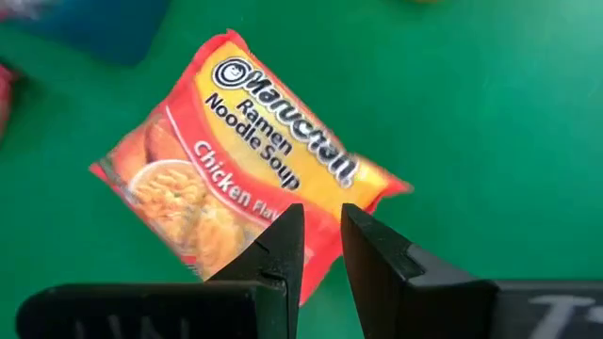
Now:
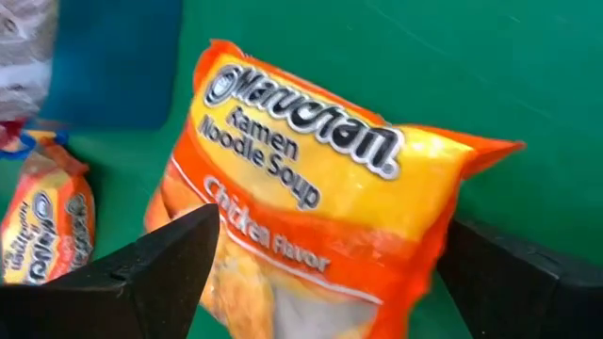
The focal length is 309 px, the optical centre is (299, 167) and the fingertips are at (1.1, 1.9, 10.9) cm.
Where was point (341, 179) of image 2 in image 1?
[316, 179]
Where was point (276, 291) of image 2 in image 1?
[247, 237]
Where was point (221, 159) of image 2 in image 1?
[220, 132]
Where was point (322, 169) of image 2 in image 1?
[305, 169]
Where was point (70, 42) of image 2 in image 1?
out of view
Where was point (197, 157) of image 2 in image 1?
[196, 122]
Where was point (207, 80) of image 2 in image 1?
[216, 60]
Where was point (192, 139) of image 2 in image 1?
[196, 106]
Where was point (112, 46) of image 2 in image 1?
out of view
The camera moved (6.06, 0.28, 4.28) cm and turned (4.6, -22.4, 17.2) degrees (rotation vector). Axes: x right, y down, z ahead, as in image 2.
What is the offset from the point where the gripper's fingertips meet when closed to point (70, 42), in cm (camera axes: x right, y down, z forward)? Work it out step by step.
Same point in image 1: out of view, so can't triangulate
Estimated depth ≈ 14.8 cm
Right of the camera = (x - centre x) × depth / focal length = (70 - 299) × 14.8 / 309 = -11.0 cm
Down from the camera = (y - centre y) × depth / focal length = (42 - 167) × 14.8 / 309 = -6.0 cm
From the fingertips = (right, down, depth) - fingertips = (-11.0, -6.0, 14.8) - (1.1, 1.9, 10.9) = (-12.1, -7.9, 3.9) cm
Would the fingertips close on that exact spot? no
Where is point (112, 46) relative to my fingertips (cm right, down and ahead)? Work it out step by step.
Same point in image 1: out of view, so can't triangulate
Estimated depth ≈ 16.5 cm
Right of the camera = (x - centre x) × depth / focal length = (112 - 299) × 16.5 / 309 = -10.0 cm
Down from the camera = (y - centre y) × depth / focal length = (46 - 167) × 16.5 / 309 = -6.5 cm
From the fingertips = (right, down, depth) - fingertips = (-10.0, -6.5, 16.5) - (1.1, 1.9, 10.9) = (-11.1, -8.4, 5.6) cm
Would the fingertips close on that exact spot? no
